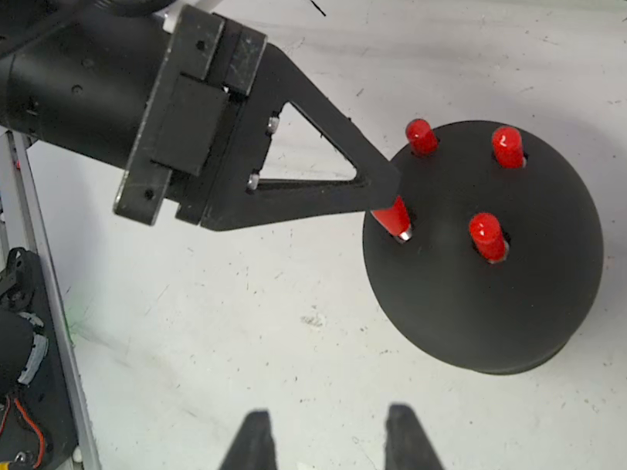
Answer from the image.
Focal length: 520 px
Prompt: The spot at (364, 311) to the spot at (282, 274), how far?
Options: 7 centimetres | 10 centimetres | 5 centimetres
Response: 7 centimetres

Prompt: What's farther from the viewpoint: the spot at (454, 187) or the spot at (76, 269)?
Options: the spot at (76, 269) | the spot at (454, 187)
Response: the spot at (76, 269)

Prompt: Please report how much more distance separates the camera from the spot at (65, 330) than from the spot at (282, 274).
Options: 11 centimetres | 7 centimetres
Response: 7 centimetres

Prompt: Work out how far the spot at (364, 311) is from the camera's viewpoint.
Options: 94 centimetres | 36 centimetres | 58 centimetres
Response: 36 centimetres

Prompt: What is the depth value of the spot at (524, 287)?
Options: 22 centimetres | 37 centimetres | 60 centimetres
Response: 22 centimetres

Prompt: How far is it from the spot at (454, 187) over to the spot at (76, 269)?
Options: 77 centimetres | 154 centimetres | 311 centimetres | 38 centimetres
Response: 38 centimetres

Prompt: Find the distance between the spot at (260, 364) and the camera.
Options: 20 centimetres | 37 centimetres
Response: 37 centimetres

